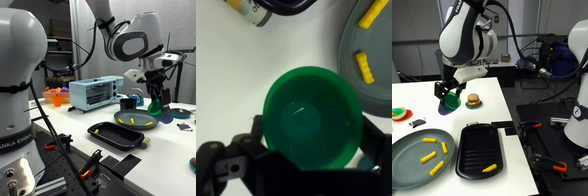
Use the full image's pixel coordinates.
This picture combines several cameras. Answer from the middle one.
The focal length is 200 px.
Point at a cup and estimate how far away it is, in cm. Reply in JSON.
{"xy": [313, 152], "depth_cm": 16.7}
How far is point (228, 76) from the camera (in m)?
0.293
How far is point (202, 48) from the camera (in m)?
0.265
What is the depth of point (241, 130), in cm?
35.9
